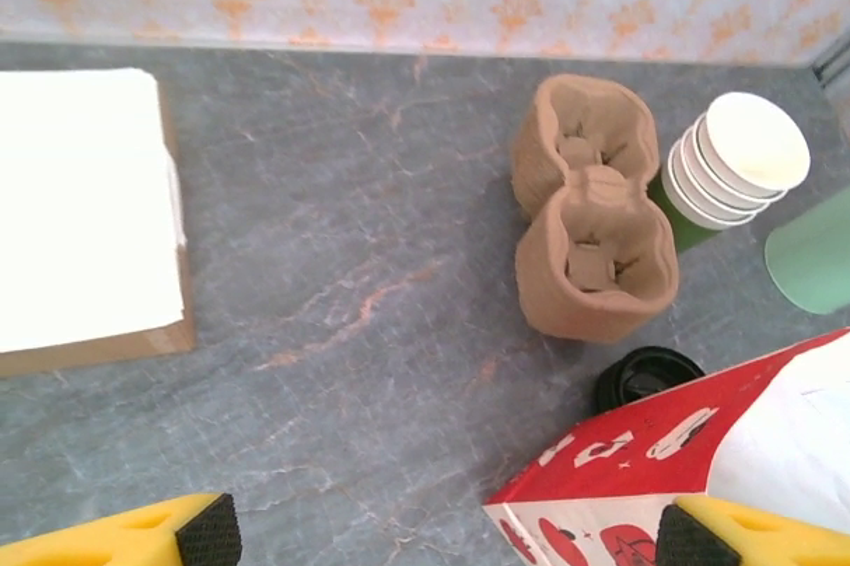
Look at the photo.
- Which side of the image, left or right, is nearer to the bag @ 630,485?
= right
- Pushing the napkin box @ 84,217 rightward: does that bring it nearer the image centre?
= yes
